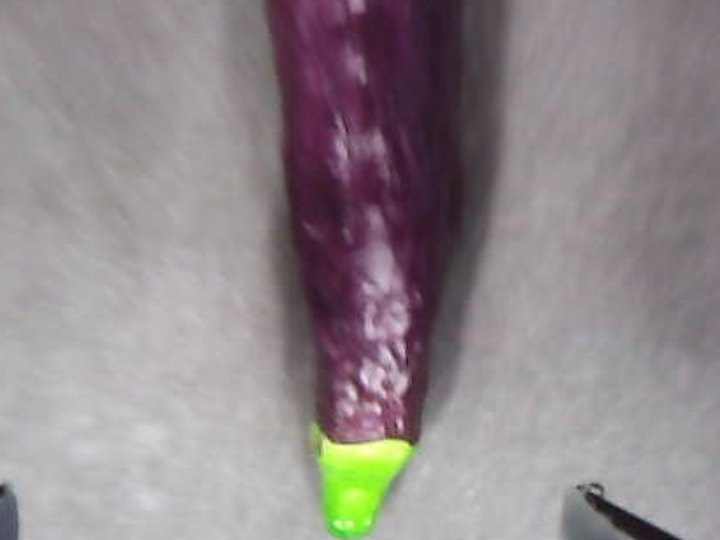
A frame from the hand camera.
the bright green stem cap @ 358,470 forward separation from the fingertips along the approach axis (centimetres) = 3.2
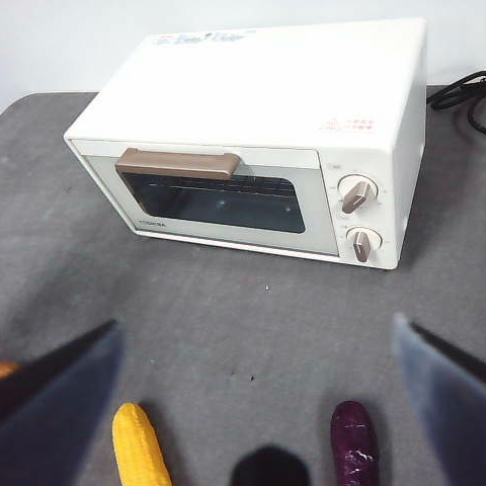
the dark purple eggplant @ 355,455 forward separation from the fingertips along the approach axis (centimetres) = 18.1
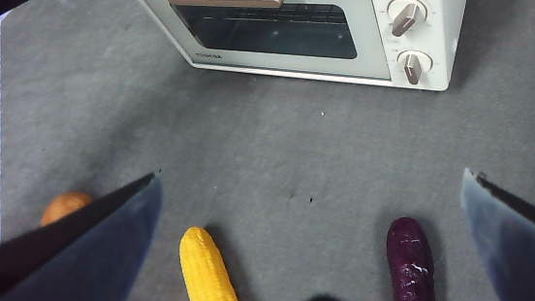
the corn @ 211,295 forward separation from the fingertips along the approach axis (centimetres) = 20.8
